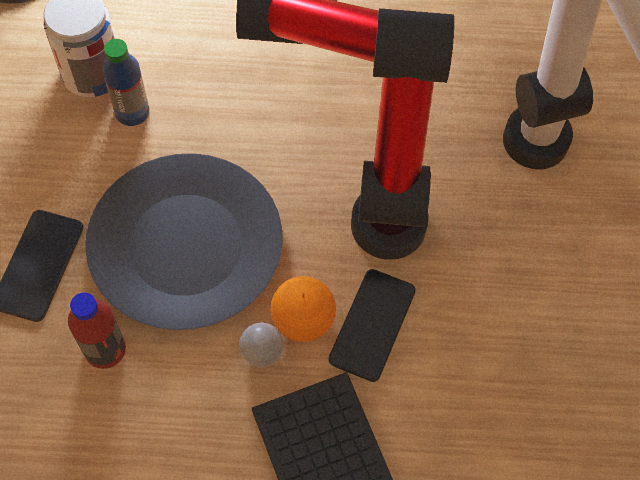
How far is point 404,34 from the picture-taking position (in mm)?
1155

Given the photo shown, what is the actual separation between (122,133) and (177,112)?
0.085 m

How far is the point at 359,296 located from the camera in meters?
1.367

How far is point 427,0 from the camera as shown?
5.238 feet

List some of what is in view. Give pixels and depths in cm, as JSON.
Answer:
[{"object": "plate", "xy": [184, 241], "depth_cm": 140.3}]

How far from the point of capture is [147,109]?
58.37 inches

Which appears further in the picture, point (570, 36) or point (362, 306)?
point (362, 306)

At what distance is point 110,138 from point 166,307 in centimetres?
28.2

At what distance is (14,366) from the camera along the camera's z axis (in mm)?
1324

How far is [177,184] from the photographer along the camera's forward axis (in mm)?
1436

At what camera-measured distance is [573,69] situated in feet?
4.265

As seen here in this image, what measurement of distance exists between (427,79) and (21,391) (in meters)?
0.640

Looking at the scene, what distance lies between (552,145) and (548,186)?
0.058 m

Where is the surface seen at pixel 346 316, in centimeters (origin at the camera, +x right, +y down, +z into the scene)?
(3.5, 10.1, 135.6)

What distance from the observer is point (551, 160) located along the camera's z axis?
144.4 cm

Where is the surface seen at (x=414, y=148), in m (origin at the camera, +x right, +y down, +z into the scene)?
(0.115, -0.112, 1.257)

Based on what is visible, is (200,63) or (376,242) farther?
(200,63)

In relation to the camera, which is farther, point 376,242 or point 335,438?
point 376,242
